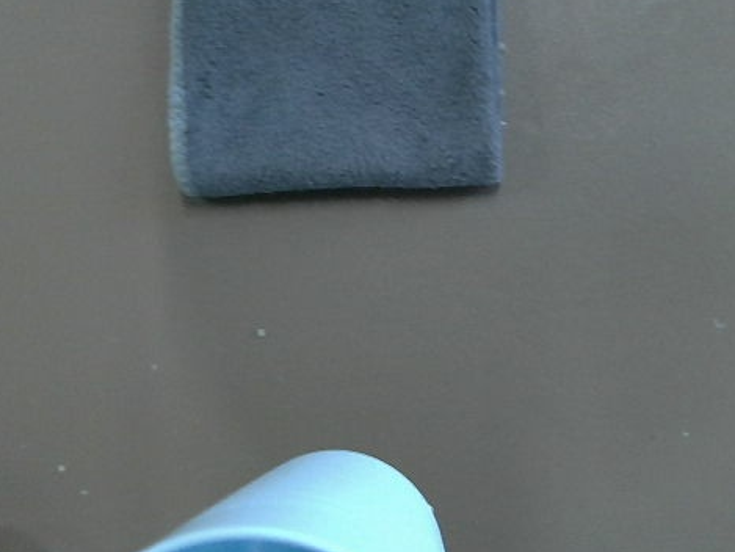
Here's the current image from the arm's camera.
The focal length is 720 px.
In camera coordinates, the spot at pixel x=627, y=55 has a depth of 26.3 cm.
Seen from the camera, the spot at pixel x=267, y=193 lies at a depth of 28.3 cm.
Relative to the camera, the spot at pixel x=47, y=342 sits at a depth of 29.4 cm.
